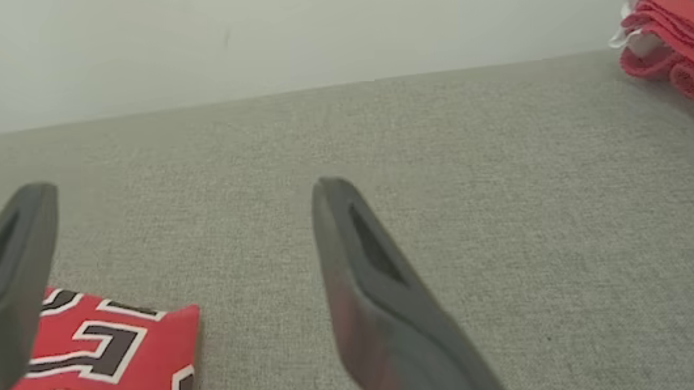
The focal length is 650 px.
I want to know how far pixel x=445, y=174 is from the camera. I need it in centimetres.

~33.2 centimetres.

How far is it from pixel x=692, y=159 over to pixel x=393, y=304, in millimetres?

~284 millimetres.

